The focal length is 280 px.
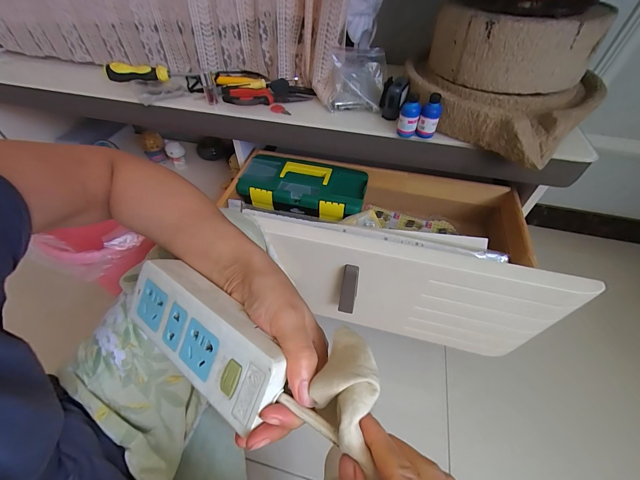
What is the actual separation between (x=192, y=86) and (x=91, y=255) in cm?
36.0

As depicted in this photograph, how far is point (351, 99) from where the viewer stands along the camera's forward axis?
486 mm

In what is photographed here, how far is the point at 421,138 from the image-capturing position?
1.458 feet

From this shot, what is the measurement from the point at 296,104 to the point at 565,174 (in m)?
0.453

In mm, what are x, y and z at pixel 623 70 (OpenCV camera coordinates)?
(647, -362, 600)

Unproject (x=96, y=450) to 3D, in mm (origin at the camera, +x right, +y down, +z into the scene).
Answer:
(-243, 228, 305)

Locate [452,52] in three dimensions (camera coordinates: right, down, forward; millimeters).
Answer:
(193, -274, 411)

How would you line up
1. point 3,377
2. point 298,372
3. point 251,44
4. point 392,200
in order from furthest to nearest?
point 392,200 → point 251,44 → point 3,377 → point 298,372

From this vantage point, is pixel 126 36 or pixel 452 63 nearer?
pixel 452 63

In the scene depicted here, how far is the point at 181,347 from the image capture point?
21.5 cm

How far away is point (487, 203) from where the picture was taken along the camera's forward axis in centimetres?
57.4

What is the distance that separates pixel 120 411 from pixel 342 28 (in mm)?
625

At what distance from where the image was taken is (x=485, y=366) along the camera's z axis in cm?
118.5

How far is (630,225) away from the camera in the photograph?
819 millimetres

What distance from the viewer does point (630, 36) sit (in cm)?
55.6

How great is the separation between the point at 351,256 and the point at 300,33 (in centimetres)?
41.6

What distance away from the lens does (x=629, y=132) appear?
681mm

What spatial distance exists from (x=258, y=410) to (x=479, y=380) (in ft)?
4.331

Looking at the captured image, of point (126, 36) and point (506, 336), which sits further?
point (126, 36)

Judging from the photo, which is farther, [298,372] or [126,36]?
[126,36]

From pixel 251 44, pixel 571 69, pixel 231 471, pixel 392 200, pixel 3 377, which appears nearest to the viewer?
pixel 3 377

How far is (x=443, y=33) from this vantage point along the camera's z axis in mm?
429

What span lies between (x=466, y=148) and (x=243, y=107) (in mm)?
380
